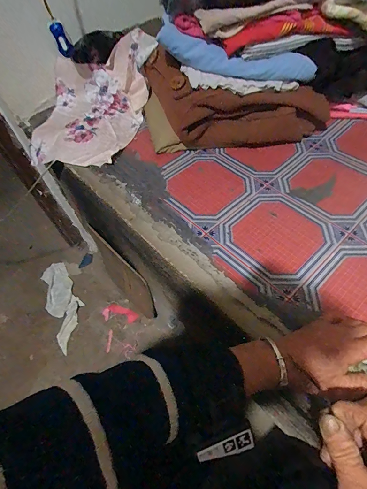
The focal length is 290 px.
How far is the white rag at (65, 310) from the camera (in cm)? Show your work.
Edge pixels: (40, 278), (66, 351)
True size ≈ 29.1 cm
Size in pixels = √((66 − 40)² + (351 − 278)²) = 77 px
Distance = focal length × true size / size in pixels = 290 × 29.1 / 77 = 109.6 cm
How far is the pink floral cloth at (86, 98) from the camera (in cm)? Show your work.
Edge pixels: (133, 30), (86, 166)
True size ≈ 32.9 cm
Size in pixels = √((133 − 86)² + (166 − 30)²) = 144 px
Distance = focal length × true size / size in pixels = 290 × 32.9 / 144 = 66.3 cm
